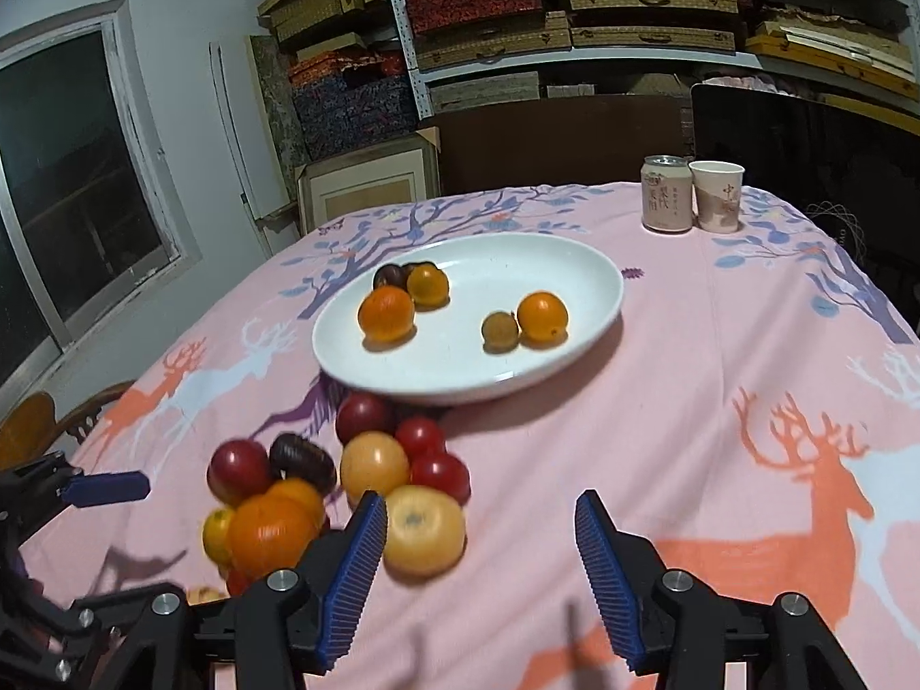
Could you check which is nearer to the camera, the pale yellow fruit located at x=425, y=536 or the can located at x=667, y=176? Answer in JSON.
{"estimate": "pale yellow fruit"}
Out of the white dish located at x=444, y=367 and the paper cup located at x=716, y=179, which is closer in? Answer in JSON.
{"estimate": "white dish"}
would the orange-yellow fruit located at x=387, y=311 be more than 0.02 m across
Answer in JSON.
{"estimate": true}
